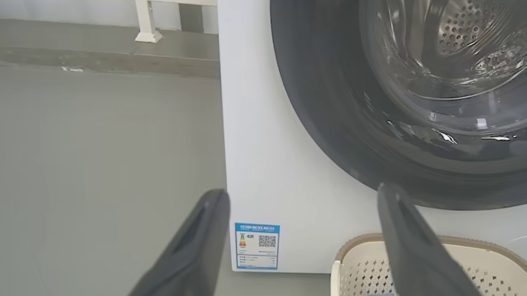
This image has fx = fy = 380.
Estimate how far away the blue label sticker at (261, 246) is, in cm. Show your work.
Physical span ~ 5.9 cm
Edges: (235, 246), (278, 246)
Span in pixels = 278 - 235 = 43 px
Depth = focal length * physical span / span in pixels = 380 * 5.9 / 43 = 52.1 cm
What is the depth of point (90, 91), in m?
0.93
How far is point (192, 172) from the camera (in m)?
0.74
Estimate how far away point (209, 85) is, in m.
1.01
